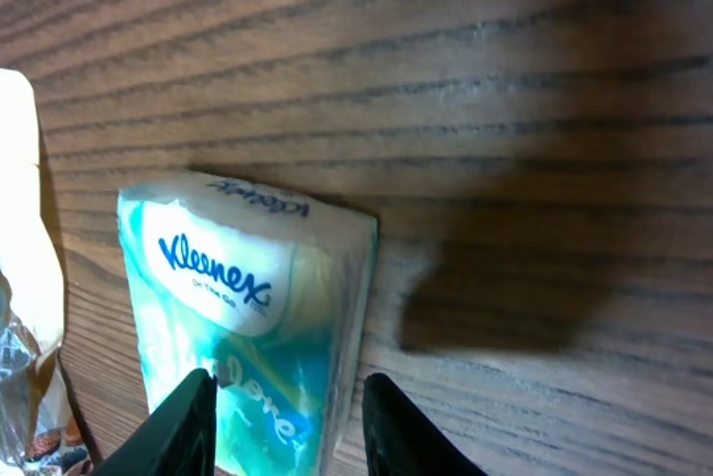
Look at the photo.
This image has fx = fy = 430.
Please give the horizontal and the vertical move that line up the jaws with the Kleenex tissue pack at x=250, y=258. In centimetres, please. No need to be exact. 1 centimeter left, then 3 centimeters up
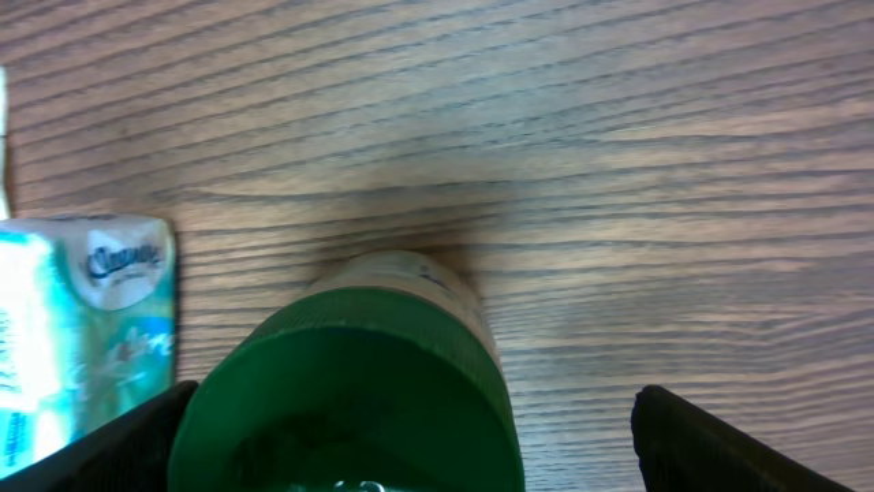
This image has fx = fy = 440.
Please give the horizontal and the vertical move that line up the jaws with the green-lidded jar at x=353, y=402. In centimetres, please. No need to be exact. 1 centimeter left, then 2 centimeters up
